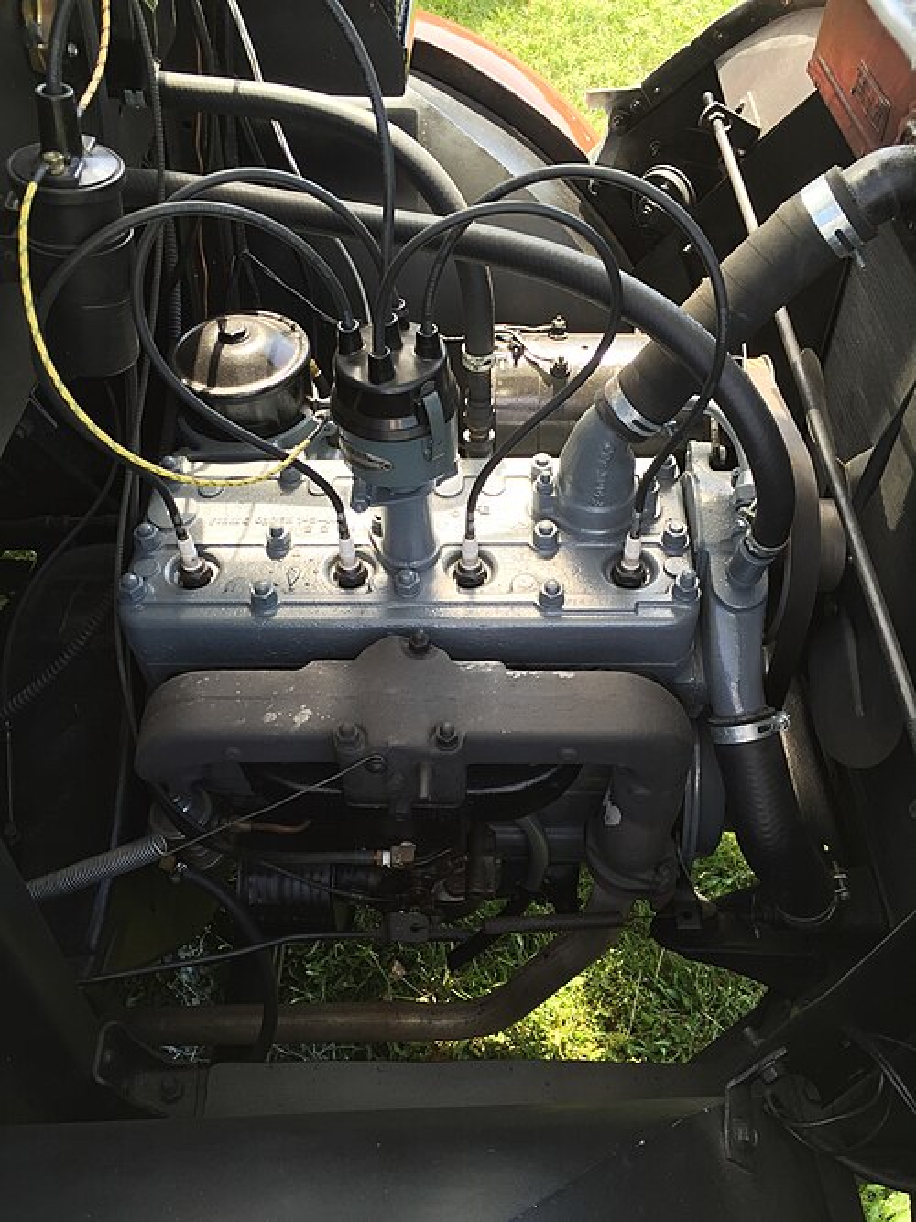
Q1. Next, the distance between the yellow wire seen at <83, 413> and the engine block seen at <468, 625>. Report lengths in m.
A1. 0.363 m

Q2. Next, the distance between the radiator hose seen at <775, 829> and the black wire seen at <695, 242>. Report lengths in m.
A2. 0.520 m

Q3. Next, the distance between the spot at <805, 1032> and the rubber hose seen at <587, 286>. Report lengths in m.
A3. 0.608 m

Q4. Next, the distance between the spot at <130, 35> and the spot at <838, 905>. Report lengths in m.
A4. 0.950 m

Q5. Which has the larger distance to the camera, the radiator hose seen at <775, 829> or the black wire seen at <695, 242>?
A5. the radiator hose

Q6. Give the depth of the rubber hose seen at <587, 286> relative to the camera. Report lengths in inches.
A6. 50.7 in

